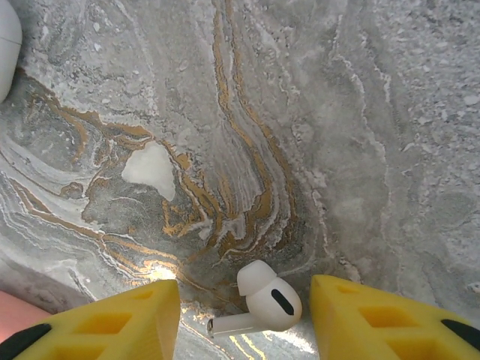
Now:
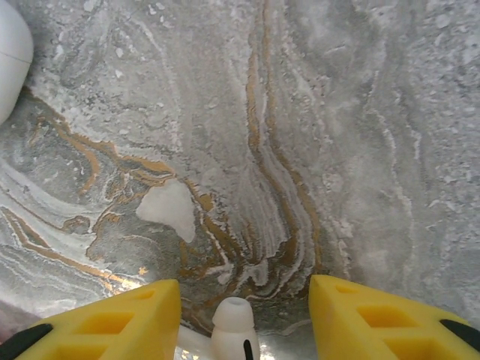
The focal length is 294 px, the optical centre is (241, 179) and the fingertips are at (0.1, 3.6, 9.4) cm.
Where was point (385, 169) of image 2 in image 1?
[355, 115]
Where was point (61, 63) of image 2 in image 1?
[47, 43]
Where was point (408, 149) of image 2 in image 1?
[378, 93]
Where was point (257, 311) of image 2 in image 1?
[237, 264]
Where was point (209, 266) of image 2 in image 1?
[190, 223]
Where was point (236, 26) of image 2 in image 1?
out of view
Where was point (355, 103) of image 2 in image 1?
[320, 51]
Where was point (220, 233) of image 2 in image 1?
[198, 190]
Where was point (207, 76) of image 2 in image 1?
[176, 40]
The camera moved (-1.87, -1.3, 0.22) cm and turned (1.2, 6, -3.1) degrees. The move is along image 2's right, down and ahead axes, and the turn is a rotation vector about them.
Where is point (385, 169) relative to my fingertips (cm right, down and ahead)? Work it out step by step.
In image 1: (355, 115)
Lens distortion: small
Corrected for the turn = (355, 115) rotated by (-1.2, -6, 3.1) degrees = (323, 129)
Parallax in x = 323 - 385 = -62 px
Pixels from centre = 323 - 241 = 82 px
Depth = (focal length · move right - pixels from centre · move ahead) / parallax = (294 · (-1.87) - 82 · 0.22) / (-62) = (-549.78 - 18.04) / (-62) = -567.82 / (-62) = 9.2 cm
Right of the camera = (x - centre x) · depth / focal length = (385 - 241) · 9.2 / 294 = 4.5 cm
Down from the camera = (y - centre y) · depth / focal length = (169 - 179) · 9.2 / 294 = -0.3 cm
Offset = (right, down, depth) - fingertips = (4.5, -0.3, 9.2) - (0.1, 3.6, 9.4) = (4.4, -3.9, -0.2) cm
Between the fingers? no
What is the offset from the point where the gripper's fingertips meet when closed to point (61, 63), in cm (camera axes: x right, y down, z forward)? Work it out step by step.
In image 1: (47, 43)
Lens distortion: small
Corrected for the turn = (47, 43) rotated by (-1.2, -6, 3.1) degrees = (10, 28)
Parallax in x = 10 - 61 = -51 px
Pixels from centre = 10 - 241 = -231 px
Depth = (focal length · move right - pixels from centre · move ahead) / parallax = (294 · (-1.87) - (-231) · 0.22) / (-51) = (-549.78 - (-50.82)) / (-51) = -498.96 / (-51) = 9.8 cm
Right of the camera = (x - centre x) · depth / focal length = (61 - 241) · 9.8 / 294 = -6.0 cm
Down from the camera = (y - centre y) · depth / focal length = (63 - 179) · 9.8 / 294 = -3.9 cm
Offset = (right, down, depth) - fingertips = (-6.0, -3.9, 9.8) - (0.1, 3.6, 9.4) = (-6.1, -7.5, 0.4) cm
Between the fingers? no
